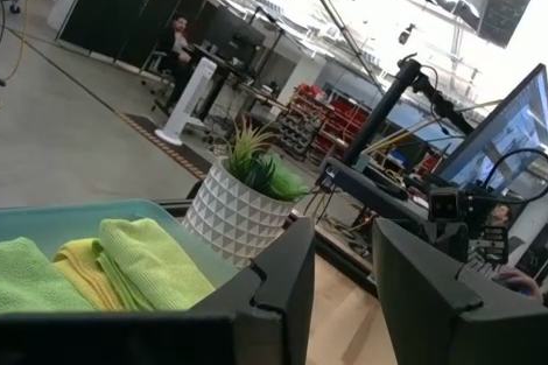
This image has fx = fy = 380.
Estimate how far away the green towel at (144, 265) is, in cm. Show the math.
True size ≈ 6.9 cm
Edge pixels: (115, 288), (175, 242)
Size in pixels = √((175 - 115)² + (288 - 242)²) = 76 px
Distance = focal length · true size / size in pixels = 380 · 6.9 / 76 = 34.5 cm
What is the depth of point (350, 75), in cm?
399.7
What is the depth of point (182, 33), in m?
3.843
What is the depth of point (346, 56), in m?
3.983
